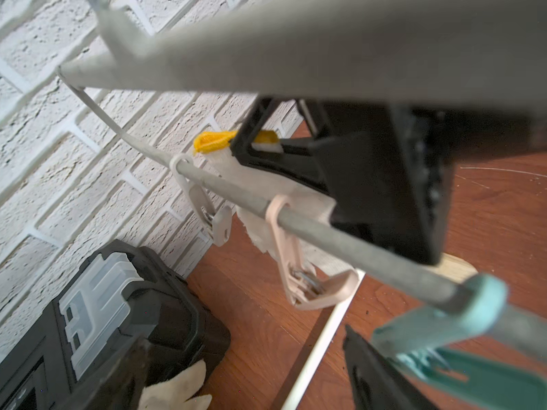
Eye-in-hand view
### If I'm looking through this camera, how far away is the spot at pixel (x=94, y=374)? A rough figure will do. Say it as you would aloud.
six centimetres

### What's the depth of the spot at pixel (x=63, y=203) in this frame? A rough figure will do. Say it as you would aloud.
twenty-nine centimetres

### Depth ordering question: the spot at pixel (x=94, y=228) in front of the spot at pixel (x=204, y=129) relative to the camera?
yes

